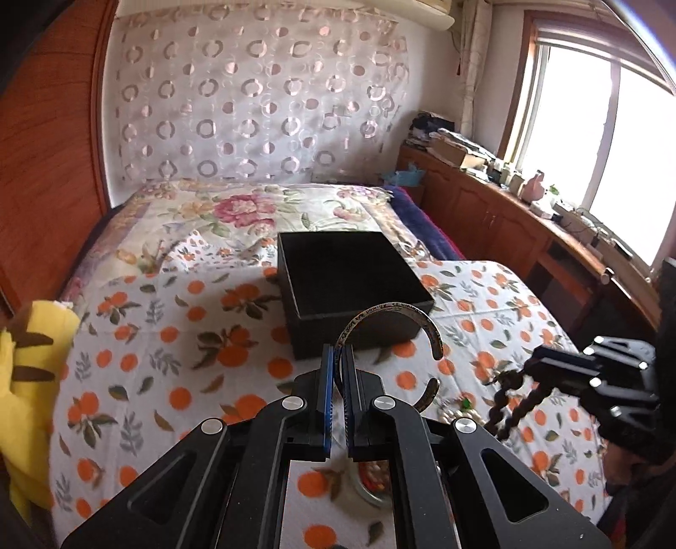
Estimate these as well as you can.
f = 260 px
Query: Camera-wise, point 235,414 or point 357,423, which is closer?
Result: Point 357,423
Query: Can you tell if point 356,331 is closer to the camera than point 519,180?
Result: Yes
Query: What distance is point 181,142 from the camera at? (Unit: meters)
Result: Roughly 1.45 m
